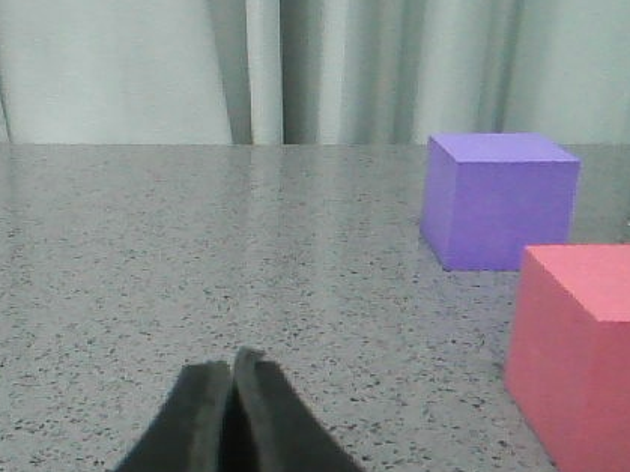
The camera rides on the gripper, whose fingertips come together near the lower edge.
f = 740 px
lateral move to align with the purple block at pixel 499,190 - Right: 5.5 inches
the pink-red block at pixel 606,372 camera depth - 8.8 inches
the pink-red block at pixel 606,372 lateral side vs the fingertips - Right
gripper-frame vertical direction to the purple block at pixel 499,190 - Down
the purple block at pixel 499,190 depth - 14.8 inches
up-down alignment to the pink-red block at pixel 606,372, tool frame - Down: 1.7 inches
